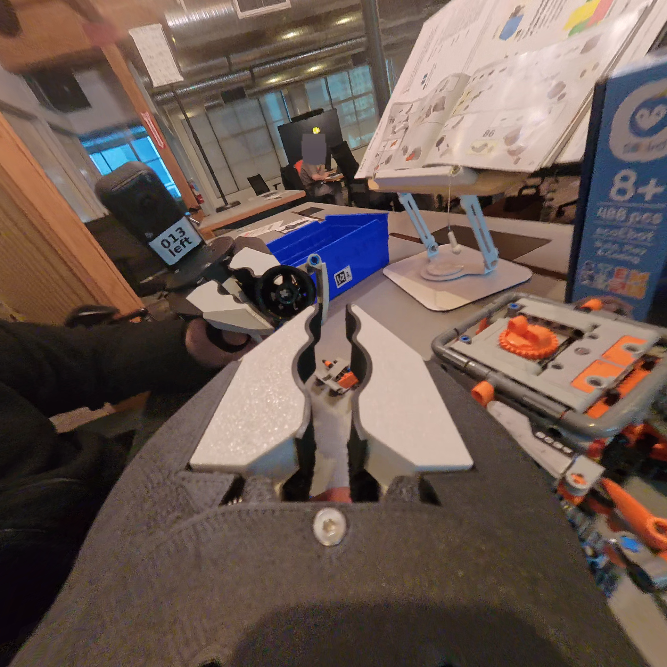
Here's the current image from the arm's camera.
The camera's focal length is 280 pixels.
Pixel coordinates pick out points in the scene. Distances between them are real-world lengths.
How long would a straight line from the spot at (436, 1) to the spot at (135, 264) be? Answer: 694.3 centimetres
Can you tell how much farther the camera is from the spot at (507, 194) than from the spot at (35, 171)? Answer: 192.6 centimetres
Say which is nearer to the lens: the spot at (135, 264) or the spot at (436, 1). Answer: the spot at (135, 264)
